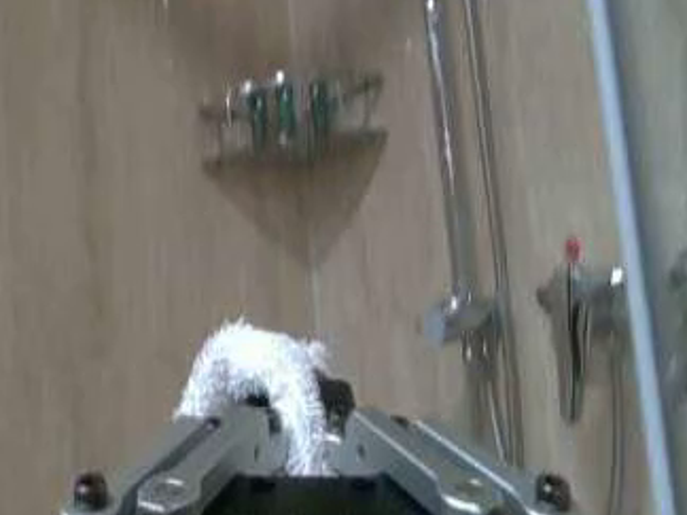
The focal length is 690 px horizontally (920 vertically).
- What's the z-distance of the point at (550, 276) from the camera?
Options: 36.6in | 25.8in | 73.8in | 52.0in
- 36.6in
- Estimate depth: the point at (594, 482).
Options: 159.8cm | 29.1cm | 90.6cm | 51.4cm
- 90.6cm
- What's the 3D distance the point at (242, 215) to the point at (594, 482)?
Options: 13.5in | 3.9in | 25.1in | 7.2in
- 25.1in
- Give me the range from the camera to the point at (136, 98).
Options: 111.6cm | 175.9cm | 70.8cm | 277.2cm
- 111.6cm
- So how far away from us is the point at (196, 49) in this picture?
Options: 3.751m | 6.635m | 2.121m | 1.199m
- 1.199m
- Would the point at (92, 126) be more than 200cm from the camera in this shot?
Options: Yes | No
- No
